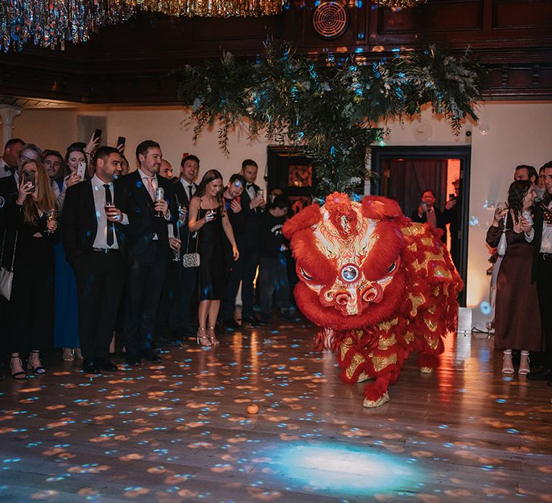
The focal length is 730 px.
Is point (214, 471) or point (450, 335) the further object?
point (450, 335)

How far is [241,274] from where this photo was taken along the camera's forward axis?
8.32 metres

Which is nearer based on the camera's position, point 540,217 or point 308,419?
point 308,419

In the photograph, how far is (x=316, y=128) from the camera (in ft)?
19.8

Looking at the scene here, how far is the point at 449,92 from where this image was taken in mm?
5695

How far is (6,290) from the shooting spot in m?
5.32

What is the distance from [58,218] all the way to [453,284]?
3191mm

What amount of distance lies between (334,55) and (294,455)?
5975 mm

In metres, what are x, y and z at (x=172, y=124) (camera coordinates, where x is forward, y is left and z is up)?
(10.20, 1.44, 1.77)

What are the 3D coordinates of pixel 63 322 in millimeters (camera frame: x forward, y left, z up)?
(6156, 1793, -604)

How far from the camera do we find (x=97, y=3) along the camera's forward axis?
6070mm

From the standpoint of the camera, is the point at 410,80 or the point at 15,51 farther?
the point at 15,51

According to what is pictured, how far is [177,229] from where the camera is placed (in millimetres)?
6473

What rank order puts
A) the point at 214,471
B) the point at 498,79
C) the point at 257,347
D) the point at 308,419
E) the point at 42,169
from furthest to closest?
1. the point at 498,79
2. the point at 257,347
3. the point at 42,169
4. the point at 308,419
5. the point at 214,471

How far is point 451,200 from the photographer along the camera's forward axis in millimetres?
10180

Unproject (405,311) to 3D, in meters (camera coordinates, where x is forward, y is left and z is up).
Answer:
(5.20, -0.93, -0.43)

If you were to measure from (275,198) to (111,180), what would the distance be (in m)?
3.38

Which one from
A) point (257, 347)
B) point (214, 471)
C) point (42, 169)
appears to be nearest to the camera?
point (214, 471)

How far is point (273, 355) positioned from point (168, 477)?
3.04m

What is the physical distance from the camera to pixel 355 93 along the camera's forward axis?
5.89 m

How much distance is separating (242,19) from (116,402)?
5.76 meters

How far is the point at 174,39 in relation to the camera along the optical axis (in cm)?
932

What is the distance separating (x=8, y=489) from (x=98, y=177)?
2.87 metres
